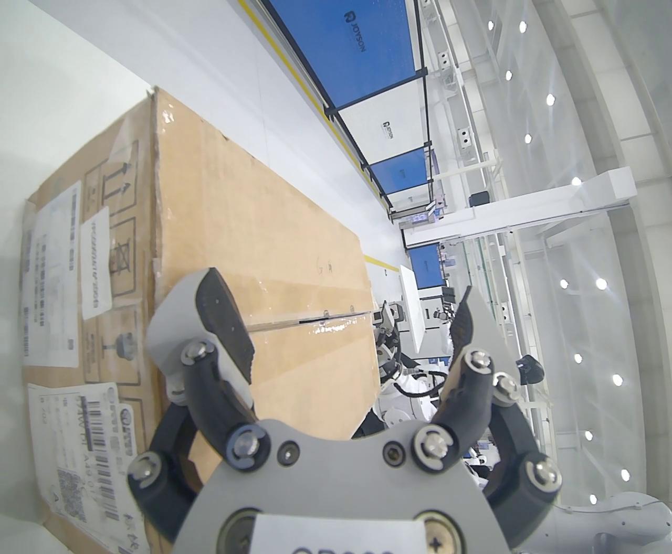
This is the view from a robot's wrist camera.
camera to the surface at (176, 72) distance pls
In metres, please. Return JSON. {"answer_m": 1.052}
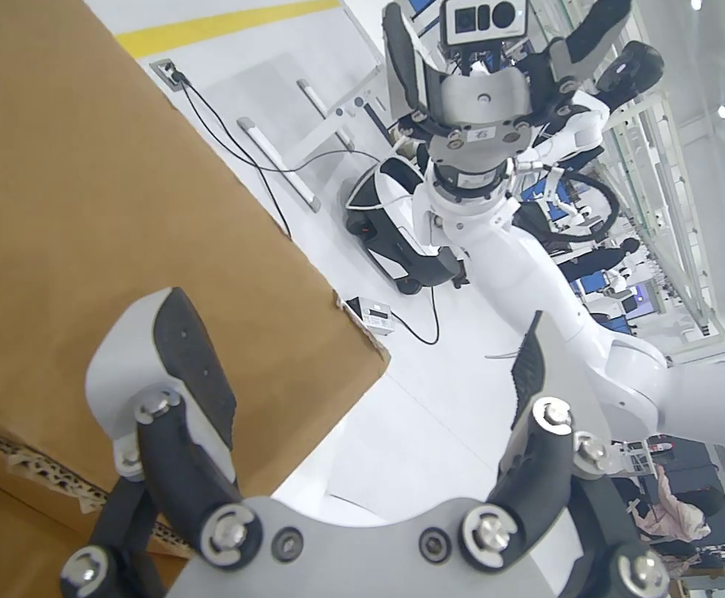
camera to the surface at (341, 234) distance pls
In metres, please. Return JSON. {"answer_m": 1.829}
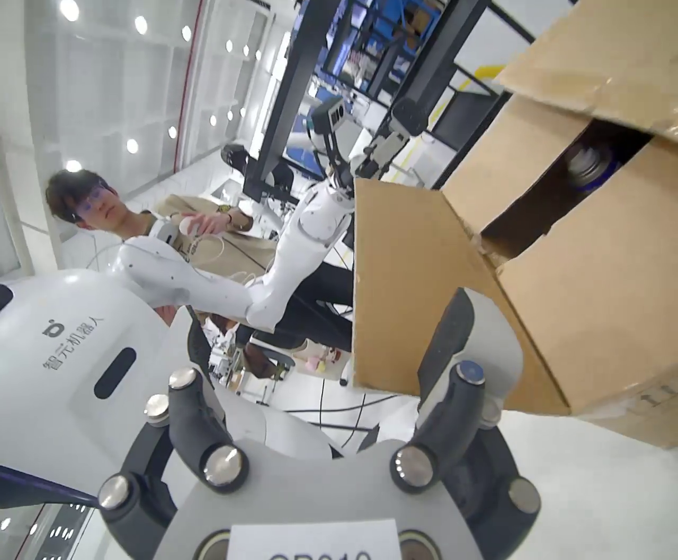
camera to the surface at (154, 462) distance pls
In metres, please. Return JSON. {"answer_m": 0.073}
